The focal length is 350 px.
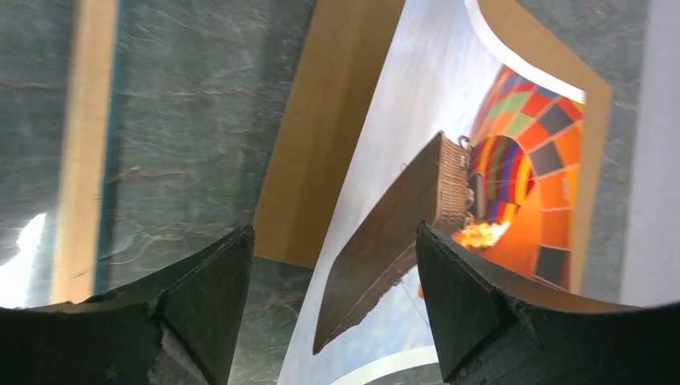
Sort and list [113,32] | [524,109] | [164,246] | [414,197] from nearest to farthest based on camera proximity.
[113,32] → [164,246] → [414,197] → [524,109]

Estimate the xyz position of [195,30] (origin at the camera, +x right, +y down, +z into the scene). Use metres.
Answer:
(-0.089, -0.101, 0.214)

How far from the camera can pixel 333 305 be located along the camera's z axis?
10.21 inches

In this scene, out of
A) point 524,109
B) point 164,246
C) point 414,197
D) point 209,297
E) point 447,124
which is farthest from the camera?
point 524,109

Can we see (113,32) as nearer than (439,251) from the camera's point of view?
No

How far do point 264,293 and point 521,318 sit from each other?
0.643ft

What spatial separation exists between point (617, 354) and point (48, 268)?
23.3 cm

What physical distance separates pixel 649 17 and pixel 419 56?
0.46m

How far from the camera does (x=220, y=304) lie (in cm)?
10.6

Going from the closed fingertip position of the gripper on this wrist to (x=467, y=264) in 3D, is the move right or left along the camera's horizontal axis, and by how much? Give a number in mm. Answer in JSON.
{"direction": "right", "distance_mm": 38}

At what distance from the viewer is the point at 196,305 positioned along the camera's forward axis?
3.50 inches

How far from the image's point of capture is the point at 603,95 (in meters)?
0.44

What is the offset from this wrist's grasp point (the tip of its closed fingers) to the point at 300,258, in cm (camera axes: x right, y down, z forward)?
(-2.5, 2.9, 9.6)

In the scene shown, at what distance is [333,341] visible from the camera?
26.2cm

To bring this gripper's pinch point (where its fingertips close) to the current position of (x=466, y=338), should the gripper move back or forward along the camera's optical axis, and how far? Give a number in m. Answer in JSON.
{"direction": "back", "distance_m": 0.056}

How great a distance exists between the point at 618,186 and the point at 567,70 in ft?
0.62

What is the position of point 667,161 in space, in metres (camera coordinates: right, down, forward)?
(0.466, -0.045, 0.487)

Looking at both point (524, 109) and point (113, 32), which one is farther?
point (524, 109)

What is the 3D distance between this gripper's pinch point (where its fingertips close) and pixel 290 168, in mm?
103

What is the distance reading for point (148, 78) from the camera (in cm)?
20.2

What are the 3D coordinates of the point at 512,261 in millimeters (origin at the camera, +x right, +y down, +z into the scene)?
(180, 71, 357)

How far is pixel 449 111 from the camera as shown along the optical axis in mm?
312

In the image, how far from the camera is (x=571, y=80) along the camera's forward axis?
1.327 ft

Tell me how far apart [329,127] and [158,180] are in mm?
120

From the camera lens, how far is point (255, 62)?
0.23 metres

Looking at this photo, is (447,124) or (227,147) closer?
(227,147)

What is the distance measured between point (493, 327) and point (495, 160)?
0.30 m
